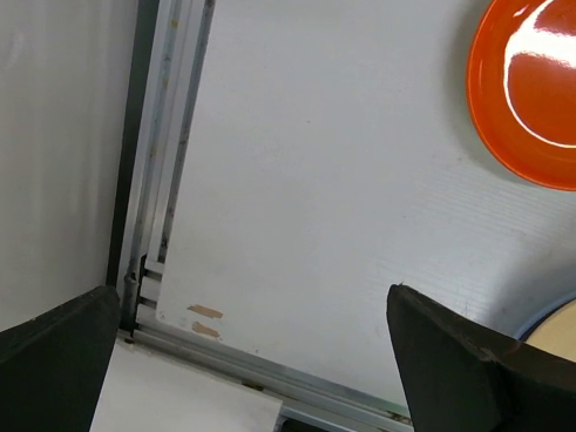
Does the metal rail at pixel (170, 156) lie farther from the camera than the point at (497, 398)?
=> yes
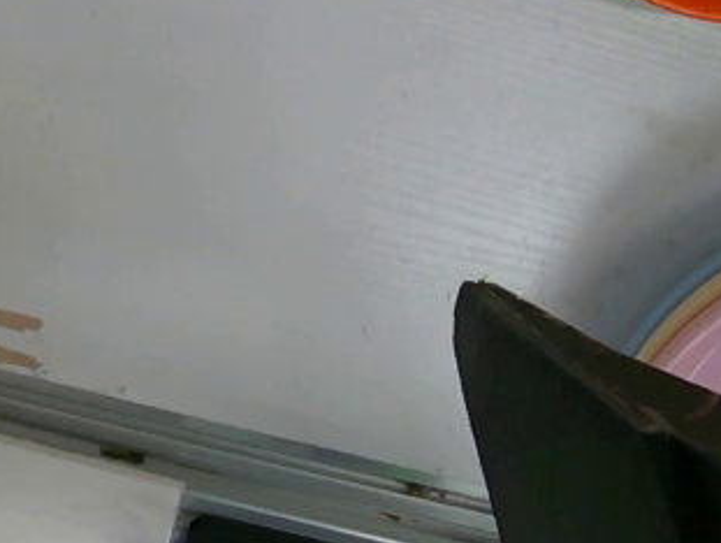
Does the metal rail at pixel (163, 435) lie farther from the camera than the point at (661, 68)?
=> yes
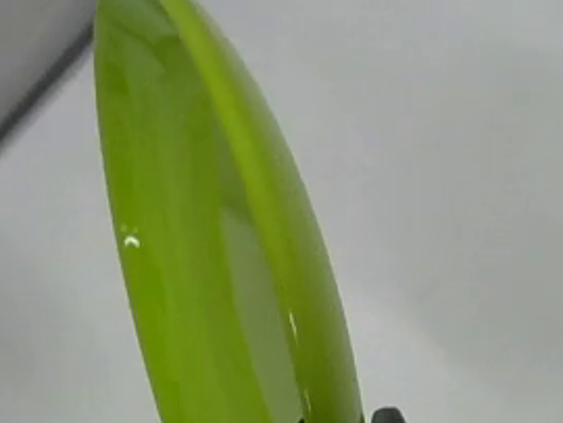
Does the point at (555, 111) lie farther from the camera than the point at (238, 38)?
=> no
